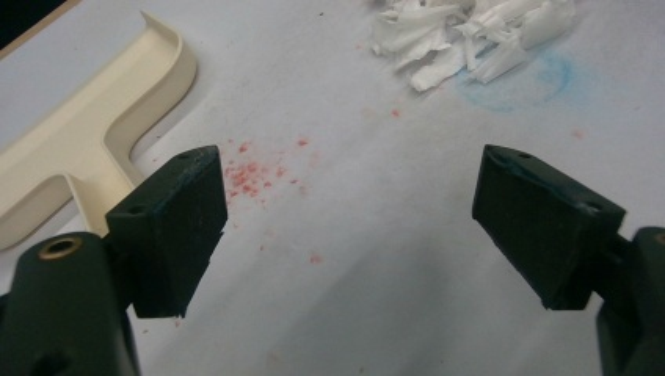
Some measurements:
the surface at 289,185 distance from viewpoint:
154 mm
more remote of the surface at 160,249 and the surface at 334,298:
the surface at 334,298
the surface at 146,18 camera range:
242 mm
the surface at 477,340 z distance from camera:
106 mm
